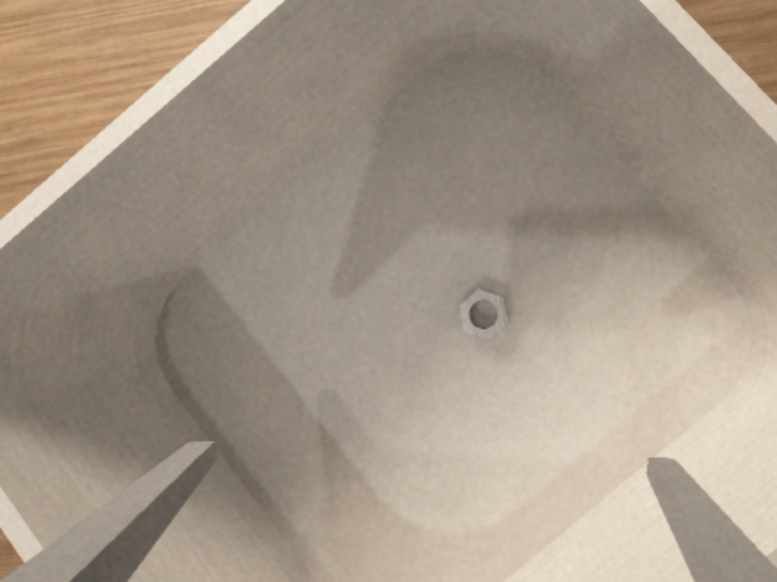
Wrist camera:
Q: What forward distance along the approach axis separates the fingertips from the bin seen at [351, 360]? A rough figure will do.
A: Approximately 3 in.
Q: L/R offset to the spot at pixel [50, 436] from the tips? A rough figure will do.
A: 4 in left.
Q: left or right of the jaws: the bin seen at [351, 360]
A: Left.
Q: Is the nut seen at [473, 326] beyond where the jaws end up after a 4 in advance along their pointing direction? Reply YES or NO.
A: NO.
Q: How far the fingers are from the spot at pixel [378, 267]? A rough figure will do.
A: Approximately 4 in.
